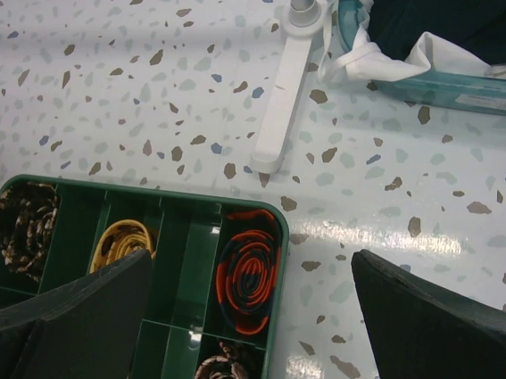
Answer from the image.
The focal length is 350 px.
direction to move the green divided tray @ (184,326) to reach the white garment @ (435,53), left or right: right
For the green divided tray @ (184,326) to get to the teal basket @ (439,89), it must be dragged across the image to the right.
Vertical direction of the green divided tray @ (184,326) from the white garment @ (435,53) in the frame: down
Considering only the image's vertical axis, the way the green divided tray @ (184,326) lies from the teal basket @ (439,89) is down.
